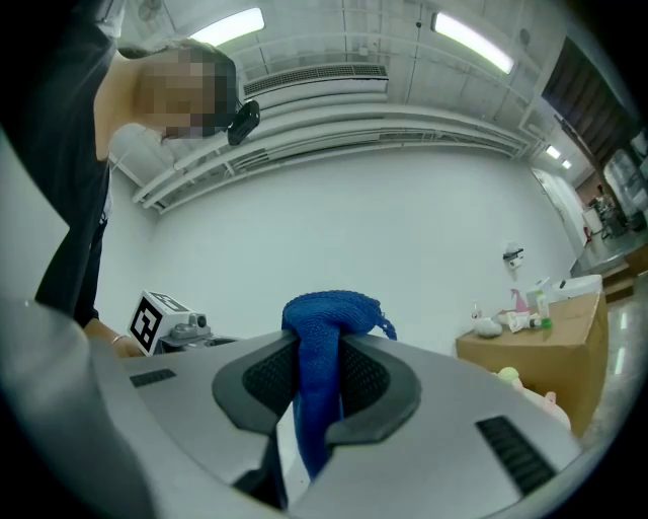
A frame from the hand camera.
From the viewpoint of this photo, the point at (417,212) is 115 cm away.
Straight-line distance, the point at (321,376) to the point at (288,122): 162 cm.
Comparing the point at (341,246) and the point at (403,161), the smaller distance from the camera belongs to the point at (341,246).
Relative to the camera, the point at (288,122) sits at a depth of 107 cm.
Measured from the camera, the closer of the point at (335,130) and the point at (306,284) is the point at (306,284).
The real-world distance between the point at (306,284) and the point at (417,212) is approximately 109 cm.
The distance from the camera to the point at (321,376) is 9 cm.
